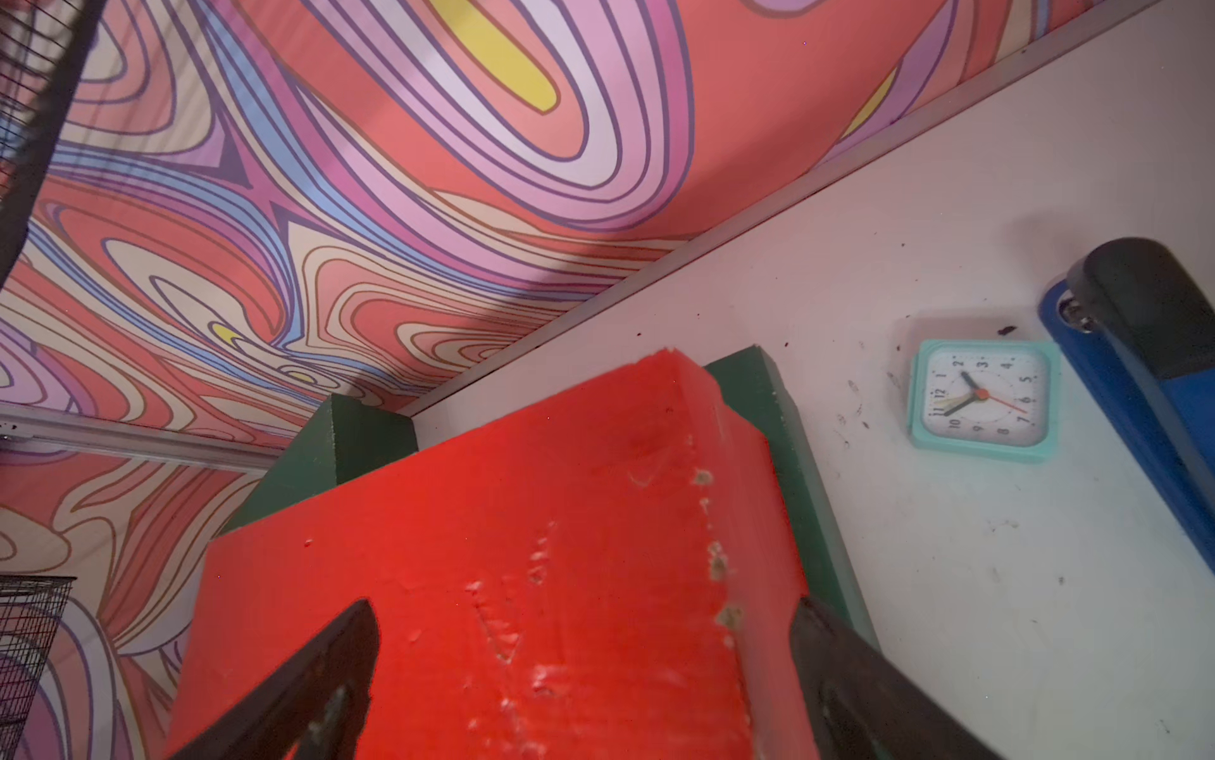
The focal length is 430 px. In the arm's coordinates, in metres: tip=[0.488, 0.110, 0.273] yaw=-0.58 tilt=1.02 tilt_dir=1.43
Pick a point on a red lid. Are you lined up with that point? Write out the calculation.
Red lid: pixel (493, 593)
Where the gripper would land if lowered straight down: (626, 618)
Error right in the image ≈ -0.047 m
Error up in the image ≈ 0.005 m
Image right, in the arm's axes = (cos(yaw), sin(yaw)) = (cos(-0.58), sin(-0.58)) = (0.836, -0.548)
Image up, in the arm's axes = (-sin(yaw), cos(yaw)) = (0.548, 0.836)
Move = error right × image right + error up × image up = -0.047 × (0.836, -0.548) + 0.005 × (0.548, 0.836) = (-0.037, 0.030) m
Target = tip + move = (0.488, 0.110) + (-0.037, 0.030) = (0.451, 0.140) m
Length of the move = √((-0.037)² + 0.030²) = 0.048 m
Lined up (within 0.02 m)? 0.048 ≥ 0.02, so no
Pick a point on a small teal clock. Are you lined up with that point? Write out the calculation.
Small teal clock: pixel (983, 400)
Where the gripper would land if lowered straight down: (626, 618)
Error right in the image ≈ 0.118 m
Error up in the image ≈ 0.098 m
Image right, in the arm's axes = (cos(yaw), sin(yaw)) = (cos(-0.58), sin(-0.58)) = (0.836, -0.548)
Image up, in the arm's axes = (-sin(yaw), cos(yaw)) = (0.548, 0.836)
Move = error right × image right + error up × image up = 0.118 × (0.836, -0.548) + 0.098 × (0.548, 0.836) = (0.152, 0.017) m
Target = tip + move = (0.488, 0.110) + (0.152, 0.017) = (0.640, 0.127) m
Length of the move = √(0.152² + 0.017²) = 0.153 m
Lined up (within 0.02 m)? 0.153 ≥ 0.02, so no
